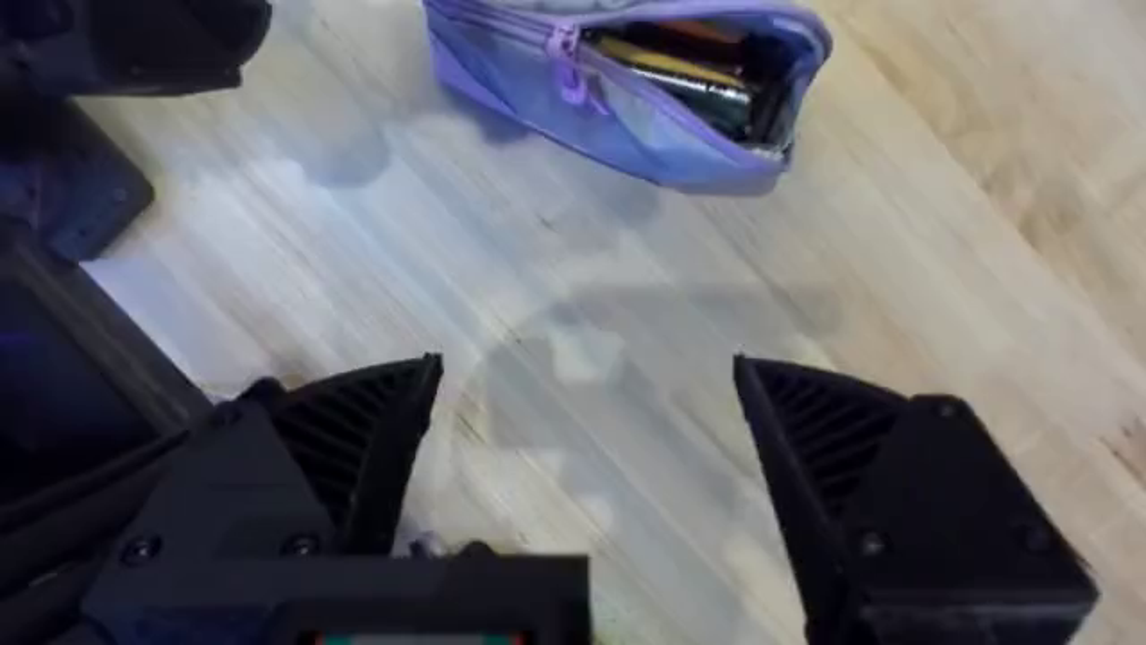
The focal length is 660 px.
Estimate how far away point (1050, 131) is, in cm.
39.6
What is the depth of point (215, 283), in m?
0.42
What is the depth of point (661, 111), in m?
0.33
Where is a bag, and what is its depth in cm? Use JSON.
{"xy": [520, 56], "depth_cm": 32.4}
